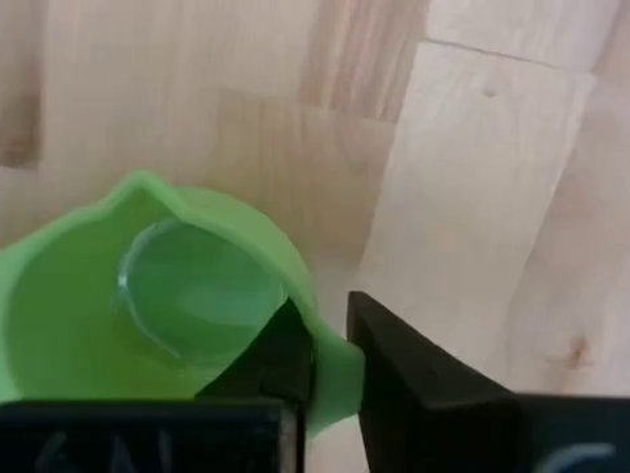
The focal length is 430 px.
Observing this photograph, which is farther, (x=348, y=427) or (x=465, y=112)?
(x=348, y=427)

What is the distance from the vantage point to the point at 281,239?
0.370 ft

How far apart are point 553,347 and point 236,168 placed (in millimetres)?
109

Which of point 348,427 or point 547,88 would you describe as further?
point 348,427

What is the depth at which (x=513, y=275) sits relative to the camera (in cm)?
12.7

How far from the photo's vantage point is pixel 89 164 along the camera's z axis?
10.9 centimetres

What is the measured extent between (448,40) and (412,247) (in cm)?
5.4

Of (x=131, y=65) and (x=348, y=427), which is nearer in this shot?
(x=131, y=65)

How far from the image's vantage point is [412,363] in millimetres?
70

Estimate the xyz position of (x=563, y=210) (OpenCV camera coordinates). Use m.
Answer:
(0.068, -0.007, 0.123)

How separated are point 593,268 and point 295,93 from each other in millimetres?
98

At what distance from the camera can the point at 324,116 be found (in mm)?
111

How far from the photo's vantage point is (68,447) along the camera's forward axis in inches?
1.37

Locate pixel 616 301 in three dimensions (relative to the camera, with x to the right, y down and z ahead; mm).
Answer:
(88, 19, 132)

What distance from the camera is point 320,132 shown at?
0.11 m

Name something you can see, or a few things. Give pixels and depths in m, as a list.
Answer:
- green measuring cup (162, 302): 0.121 m

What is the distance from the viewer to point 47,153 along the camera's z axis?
0.11 meters

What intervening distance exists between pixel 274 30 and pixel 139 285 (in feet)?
0.25
